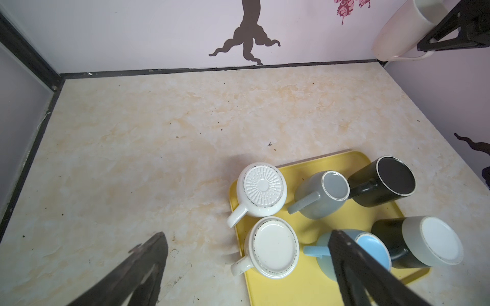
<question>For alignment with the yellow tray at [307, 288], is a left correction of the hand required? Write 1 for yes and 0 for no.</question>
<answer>0</answer>
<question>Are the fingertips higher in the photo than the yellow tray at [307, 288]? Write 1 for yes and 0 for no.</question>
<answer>1.</answer>
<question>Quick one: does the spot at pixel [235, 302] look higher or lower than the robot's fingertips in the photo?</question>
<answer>The spot at pixel [235, 302] is lower in the photo.</answer>
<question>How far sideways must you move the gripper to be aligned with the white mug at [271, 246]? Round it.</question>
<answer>Should be 4 centimetres to the right.</answer>
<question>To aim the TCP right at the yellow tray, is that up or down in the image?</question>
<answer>Nudge it down.</answer>
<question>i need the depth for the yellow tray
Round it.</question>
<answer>Estimated at 31 centimetres.</answer>
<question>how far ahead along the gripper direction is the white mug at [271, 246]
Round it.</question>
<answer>11 centimetres in the pointing direction.</answer>
